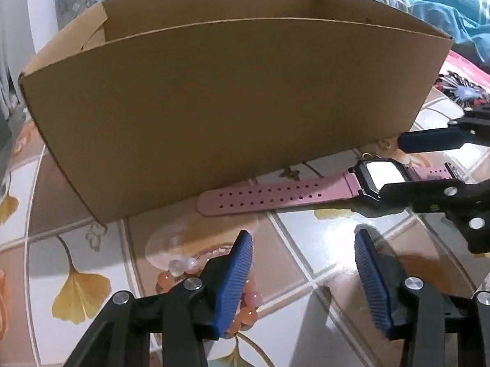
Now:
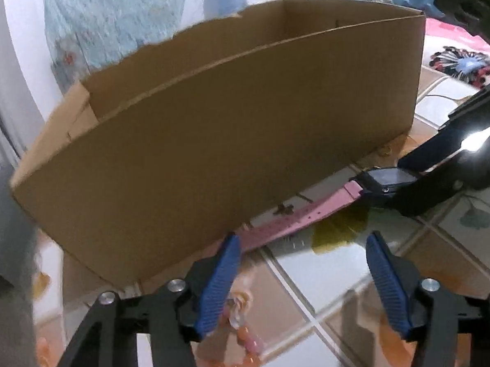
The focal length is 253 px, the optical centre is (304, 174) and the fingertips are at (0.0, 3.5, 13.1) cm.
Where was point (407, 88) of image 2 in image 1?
[415, 97]
